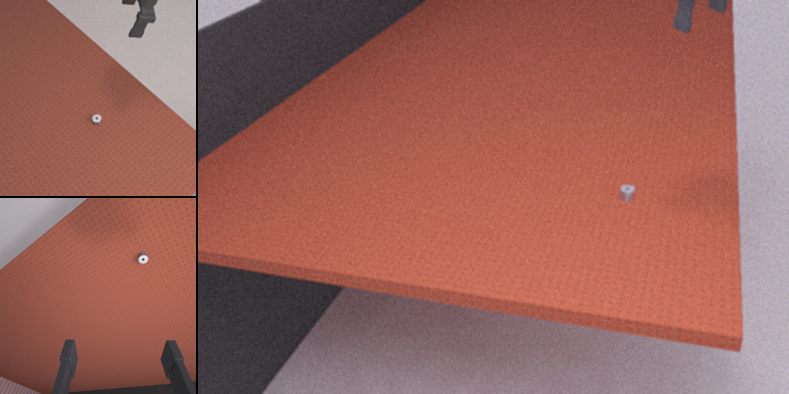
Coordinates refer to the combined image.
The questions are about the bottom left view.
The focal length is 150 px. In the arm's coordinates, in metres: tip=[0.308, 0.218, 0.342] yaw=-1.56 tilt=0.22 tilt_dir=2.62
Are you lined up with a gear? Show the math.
Gear: at (143, 258)
Spot straight below the gripper: (127, 226)
Error right in the image ≈ 0.047 m
Error up in the image ≈ -0.070 m
Image right, in the arm's axes = (cos(yaw), sin(yaw)) = (cos(-1.56), sin(-1.56)) = (0.011, -1.000)
Image up, in the arm's axes = (-sin(yaw), cos(yaw)) = (1.000, 0.011)
Move = error right · image right + error up · image up = 0.047 · (0.011, -1.000) + (-0.070) · (1.000, 0.011) = (-0.069, -0.048) m
New position = tip + move = (0.308, 0.218) + (-0.069, -0.048) = (0.239, 0.170) m
Length of the move = √((-0.069)² + (-0.048)²) = 0.084 m
Lined up (within 0.02 m)? 0.084 ≥ 0.02, so no
